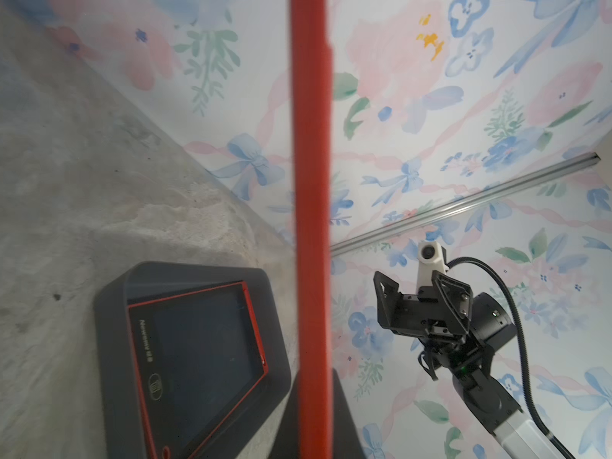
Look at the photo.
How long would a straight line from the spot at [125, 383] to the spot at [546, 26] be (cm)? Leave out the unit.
69.8
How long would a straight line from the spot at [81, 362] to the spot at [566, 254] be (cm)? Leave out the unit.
103.2
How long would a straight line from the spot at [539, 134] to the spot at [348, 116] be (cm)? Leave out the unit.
55.5
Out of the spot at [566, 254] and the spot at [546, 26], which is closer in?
spot at [546, 26]
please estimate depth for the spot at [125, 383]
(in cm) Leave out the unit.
18.9
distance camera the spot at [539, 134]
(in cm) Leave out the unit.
64.0
